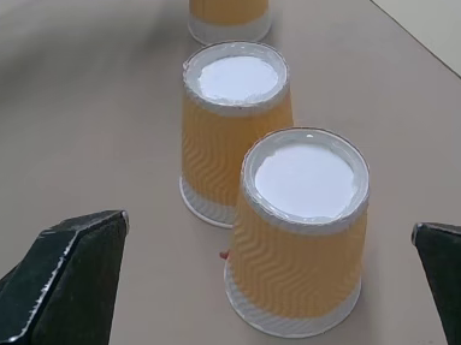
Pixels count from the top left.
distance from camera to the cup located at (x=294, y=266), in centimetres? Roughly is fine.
It's roughly 20 cm from the lens.

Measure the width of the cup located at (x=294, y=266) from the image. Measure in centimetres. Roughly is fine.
6 cm or so.

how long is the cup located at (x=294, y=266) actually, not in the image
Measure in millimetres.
I make the cup located at (x=294, y=266) about 103 mm.

